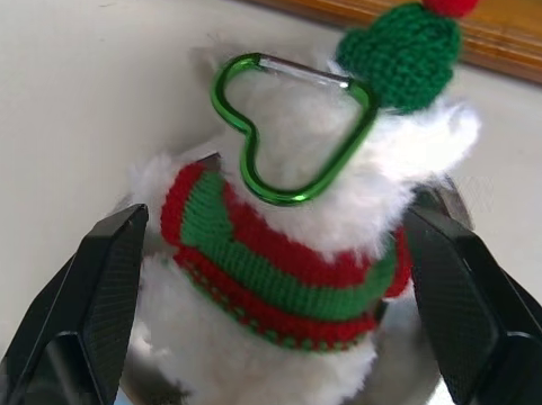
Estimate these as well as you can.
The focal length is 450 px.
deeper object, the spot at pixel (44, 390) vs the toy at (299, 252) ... the toy at (299, 252)
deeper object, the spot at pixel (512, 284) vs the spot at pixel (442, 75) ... the spot at pixel (442, 75)
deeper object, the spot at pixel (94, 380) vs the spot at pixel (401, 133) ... the spot at pixel (401, 133)
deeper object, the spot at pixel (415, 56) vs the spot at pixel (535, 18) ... the spot at pixel (535, 18)
